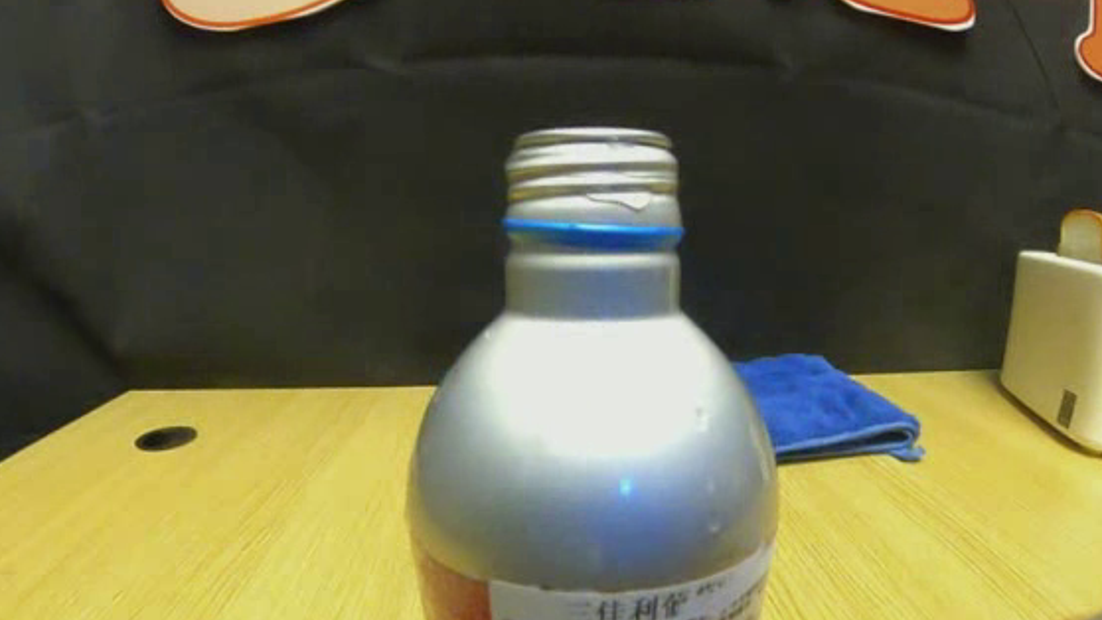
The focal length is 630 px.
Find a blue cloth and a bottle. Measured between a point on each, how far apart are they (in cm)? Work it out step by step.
Blue cloth: at (828, 415), depth ≈ 39.1 cm
Bottle: at (591, 455), depth ≈ 7.8 cm
Difference in the image plane ≈ 16.1 cm
Depth difference = 39.1 - 7.8 = 31.3 cm
Total distance = √(difference in the image plane² + depth difference²) = √(16.1² + 31.3²) = 35.2 cm
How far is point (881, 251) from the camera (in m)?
0.497
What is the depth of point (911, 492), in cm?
32.7
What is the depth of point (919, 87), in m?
0.433
